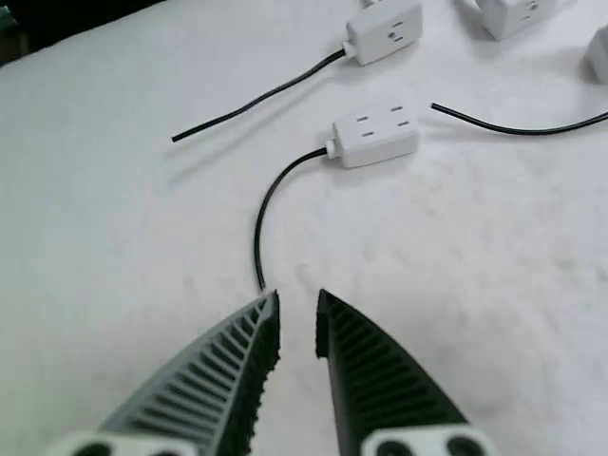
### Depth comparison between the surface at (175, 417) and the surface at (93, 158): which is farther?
The surface at (93, 158).

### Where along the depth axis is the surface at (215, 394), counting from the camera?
About 88 mm.

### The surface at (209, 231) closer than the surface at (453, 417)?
No.

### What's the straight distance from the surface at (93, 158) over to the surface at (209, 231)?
About 98 mm.

